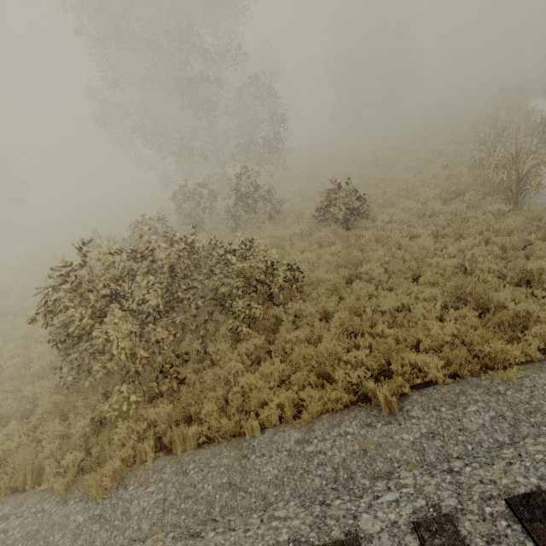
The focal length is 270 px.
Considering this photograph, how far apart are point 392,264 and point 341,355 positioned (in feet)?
12.0

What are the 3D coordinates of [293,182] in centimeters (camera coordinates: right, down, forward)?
(148, -669, 2011)

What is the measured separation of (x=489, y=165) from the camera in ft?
38.0

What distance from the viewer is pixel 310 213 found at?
13641mm

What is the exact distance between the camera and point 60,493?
451 centimetres

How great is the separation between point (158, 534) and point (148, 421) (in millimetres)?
2297

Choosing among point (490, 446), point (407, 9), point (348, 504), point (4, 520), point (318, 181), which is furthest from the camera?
point (407, 9)

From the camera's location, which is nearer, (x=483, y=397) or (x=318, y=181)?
(x=483, y=397)

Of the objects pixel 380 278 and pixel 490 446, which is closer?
pixel 490 446

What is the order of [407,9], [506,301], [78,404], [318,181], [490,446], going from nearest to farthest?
[490,446] → [506,301] → [78,404] → [318,181] → [407,9]

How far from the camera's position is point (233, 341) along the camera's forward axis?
272 inches

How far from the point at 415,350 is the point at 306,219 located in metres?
8.10

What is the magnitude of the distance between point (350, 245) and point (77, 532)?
9.57m

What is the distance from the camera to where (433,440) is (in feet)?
12.5

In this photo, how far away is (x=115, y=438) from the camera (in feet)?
16.3

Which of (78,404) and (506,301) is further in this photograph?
(78,404)

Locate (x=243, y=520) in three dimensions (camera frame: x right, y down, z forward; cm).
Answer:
(-38, 319, 352)

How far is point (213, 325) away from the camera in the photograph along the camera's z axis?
25.2 feet

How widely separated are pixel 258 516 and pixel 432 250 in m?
7.77

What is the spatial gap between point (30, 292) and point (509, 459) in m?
18.8

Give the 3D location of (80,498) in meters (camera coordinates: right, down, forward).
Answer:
(-3.08, 3.61, 4.37)
